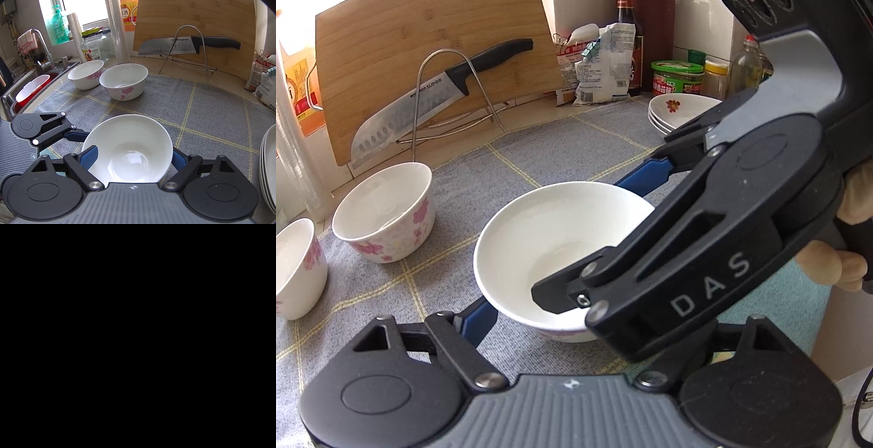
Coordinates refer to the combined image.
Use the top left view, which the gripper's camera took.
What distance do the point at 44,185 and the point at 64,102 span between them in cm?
32.3

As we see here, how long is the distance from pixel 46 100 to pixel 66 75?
0.545 ft

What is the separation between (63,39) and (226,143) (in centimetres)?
90.6

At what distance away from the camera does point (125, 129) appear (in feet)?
0.538

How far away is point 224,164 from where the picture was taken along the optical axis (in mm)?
69

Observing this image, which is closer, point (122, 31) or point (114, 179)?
point (114, 179)

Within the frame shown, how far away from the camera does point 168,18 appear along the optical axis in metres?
0.264

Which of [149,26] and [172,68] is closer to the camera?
[149,26]

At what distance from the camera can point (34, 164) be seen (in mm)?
62

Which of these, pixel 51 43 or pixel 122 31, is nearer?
pixel 122 31

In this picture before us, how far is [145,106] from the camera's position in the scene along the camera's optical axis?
0.867 feet

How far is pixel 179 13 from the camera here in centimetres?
24.0

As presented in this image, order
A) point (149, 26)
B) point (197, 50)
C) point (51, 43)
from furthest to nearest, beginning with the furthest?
1. point (51, 43)
2. point (149, 26)
3. point (197, 50)

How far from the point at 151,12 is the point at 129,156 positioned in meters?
0.383

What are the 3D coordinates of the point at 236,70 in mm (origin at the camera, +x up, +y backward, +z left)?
(119, -223, -252)

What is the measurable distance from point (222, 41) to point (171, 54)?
14.5 centimetres

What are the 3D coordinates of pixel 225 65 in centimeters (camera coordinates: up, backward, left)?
(12.9, -23.7, -22.6)

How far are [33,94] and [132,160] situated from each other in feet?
1.644

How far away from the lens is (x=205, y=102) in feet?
0.822

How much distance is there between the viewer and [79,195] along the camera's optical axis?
0.046 metres

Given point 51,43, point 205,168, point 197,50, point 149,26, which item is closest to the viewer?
point 205,168

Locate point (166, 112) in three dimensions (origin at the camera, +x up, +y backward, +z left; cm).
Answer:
(1.2, -24.6, -6.4)

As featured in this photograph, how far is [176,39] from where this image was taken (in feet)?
0.897
